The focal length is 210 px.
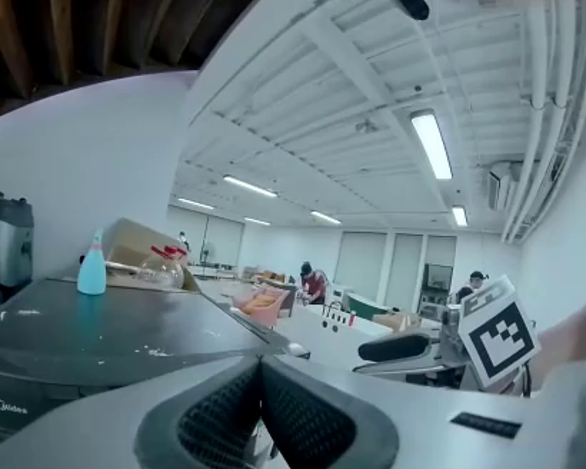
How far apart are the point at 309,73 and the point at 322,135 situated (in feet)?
3.126

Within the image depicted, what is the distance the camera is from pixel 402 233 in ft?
16.819

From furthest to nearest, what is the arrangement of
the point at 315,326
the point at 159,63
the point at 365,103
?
the point at 315,326
the point at 365,103
the point at 159,63

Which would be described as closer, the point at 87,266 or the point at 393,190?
the point at 87,266

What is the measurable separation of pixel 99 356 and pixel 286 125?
107.88 inches

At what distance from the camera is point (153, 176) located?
1521mm

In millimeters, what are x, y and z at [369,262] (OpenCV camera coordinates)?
(1837, 648, 5098)

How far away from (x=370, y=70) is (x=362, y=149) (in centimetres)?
132.1

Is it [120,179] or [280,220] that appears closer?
[120,179]

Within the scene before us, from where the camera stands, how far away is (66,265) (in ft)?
3.186

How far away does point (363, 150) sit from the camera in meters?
2.767

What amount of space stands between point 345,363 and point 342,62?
11.062 ft

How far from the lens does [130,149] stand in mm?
1289

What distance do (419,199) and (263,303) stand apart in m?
3.285

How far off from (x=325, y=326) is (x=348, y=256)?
2.357 meters

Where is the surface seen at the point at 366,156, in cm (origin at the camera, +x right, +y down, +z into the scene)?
(102.4, -107.2, 290.3)

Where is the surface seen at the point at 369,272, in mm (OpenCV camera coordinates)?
(1830, 880, 5045)

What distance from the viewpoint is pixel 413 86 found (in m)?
1.587

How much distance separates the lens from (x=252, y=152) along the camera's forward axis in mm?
3154

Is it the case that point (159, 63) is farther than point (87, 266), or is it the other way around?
point (159, 63)

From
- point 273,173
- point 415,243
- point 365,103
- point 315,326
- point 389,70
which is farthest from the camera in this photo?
point 415,243

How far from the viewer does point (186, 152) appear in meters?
3.404

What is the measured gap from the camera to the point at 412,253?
496.0cm
